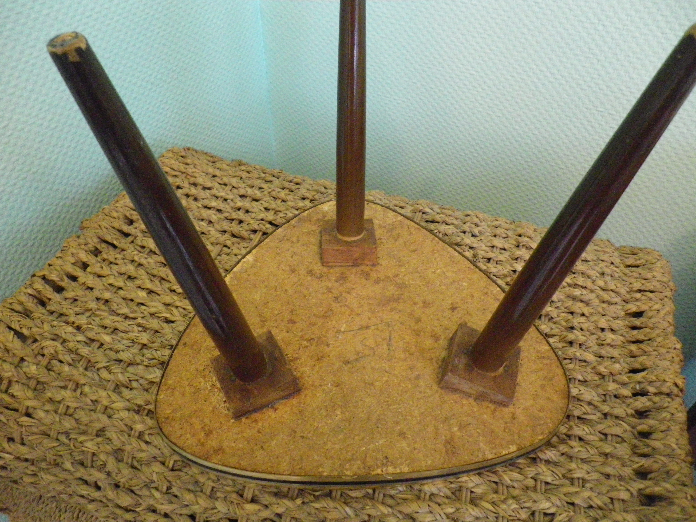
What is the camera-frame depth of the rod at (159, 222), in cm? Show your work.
Edge pixels: (60, 35), (258, 378)
Actual size across the view ≈ 25.3 cm
Size in the image = sqrt((258 - 60)^2 + (378 - 35)^2) = 396 px
Focal length ≈ 560 px
Depth = focal length * actual size / size in the image = 560 * 25.3 / 396 = 35.8 cm
